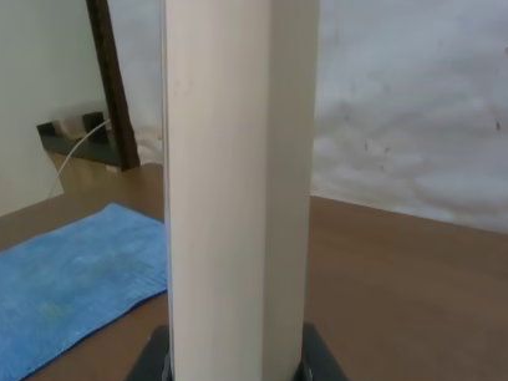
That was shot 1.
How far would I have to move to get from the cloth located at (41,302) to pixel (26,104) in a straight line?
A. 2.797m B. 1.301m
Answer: B.
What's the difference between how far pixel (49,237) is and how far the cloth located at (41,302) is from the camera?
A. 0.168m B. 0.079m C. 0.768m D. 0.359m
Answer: A.
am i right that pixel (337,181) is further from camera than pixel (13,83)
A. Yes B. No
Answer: B.
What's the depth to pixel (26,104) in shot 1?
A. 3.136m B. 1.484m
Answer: B.
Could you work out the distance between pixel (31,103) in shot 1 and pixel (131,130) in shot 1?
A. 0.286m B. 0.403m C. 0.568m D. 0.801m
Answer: D.
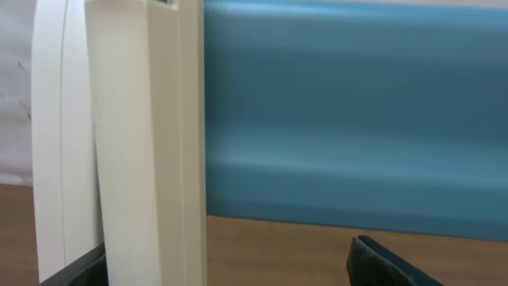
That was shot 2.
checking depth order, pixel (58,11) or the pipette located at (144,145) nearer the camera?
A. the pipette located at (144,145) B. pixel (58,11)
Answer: A.
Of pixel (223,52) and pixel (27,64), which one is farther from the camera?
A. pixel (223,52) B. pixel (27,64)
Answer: B.
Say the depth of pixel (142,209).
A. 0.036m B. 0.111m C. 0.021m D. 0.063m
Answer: D.
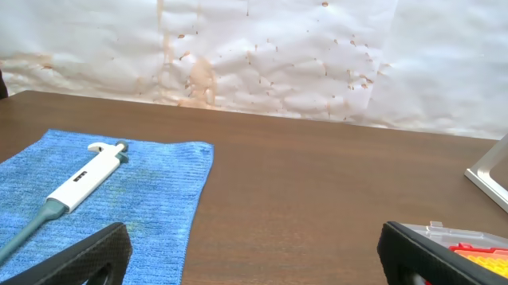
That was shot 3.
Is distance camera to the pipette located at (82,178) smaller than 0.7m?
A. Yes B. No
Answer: A.
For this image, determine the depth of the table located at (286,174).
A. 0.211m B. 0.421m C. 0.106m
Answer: B.
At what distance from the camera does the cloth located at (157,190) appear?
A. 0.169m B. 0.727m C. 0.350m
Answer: C.
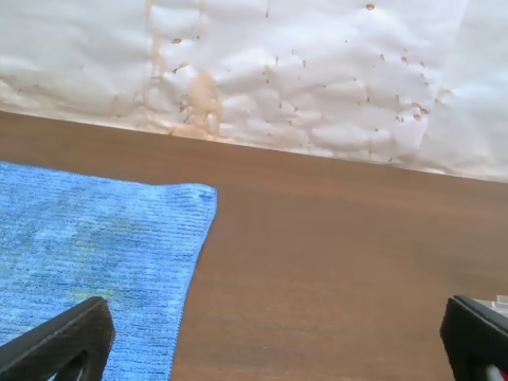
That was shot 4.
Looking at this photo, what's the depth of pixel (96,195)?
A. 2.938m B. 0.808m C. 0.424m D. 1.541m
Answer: C.
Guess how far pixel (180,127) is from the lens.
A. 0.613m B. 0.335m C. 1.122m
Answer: A.
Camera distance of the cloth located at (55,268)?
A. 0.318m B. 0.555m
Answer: A.
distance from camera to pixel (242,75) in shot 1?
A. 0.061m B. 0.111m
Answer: A.
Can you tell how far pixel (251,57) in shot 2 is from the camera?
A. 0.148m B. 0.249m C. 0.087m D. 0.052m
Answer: C.
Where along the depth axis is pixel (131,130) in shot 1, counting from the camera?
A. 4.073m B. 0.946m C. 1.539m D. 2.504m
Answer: B.
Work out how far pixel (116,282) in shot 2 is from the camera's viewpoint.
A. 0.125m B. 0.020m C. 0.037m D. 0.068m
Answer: D.
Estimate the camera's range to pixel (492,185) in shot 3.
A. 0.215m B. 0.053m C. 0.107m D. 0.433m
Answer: D.
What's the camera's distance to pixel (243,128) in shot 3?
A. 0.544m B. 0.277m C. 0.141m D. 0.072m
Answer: A.
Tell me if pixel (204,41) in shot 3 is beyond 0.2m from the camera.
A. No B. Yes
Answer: B.
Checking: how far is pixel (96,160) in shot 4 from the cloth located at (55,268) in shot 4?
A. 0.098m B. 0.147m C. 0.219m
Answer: C.
